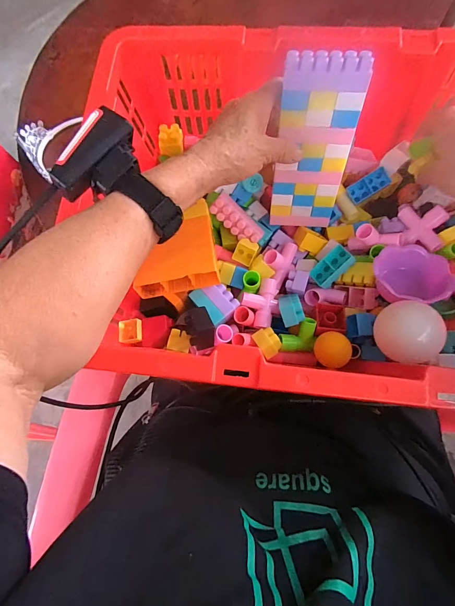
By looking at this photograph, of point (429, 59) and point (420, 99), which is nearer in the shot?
point (429, 59)

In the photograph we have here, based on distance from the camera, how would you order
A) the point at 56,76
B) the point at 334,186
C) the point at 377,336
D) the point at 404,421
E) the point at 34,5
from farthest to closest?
the point at 34,5, the point at 56,76, the point at 404,421, the point at 334,186, the point at 377,336

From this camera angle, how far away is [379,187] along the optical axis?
39.9 cm

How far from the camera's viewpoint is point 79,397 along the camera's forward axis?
0.354m

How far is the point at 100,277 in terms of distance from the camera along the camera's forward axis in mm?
220

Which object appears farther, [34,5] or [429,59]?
[34,5]

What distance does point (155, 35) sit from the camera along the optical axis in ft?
1.106

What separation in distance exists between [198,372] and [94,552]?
4.58 inches

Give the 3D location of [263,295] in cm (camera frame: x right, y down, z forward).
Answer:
(4.0, -0.8, 36.7)

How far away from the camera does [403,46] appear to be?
0.309 metres

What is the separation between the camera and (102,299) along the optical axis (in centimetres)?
22.4

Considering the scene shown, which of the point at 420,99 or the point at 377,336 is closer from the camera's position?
the point at 377,336

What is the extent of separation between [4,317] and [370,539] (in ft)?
0.830

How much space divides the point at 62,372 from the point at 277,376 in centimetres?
14.9

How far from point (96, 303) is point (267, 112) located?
0.218 metres

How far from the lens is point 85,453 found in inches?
13.43

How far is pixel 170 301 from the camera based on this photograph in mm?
358

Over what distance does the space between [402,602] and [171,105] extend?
49.1 centimetres

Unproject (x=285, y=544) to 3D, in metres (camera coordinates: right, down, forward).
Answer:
(0.037, 0.155, 0.207)

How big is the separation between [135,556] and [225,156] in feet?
0.912

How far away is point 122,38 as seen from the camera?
33.0 centimetres

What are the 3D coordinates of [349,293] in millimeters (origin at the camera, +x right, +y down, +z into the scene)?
(138, -10, 366)

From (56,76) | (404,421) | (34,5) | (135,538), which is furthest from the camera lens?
(34,5)
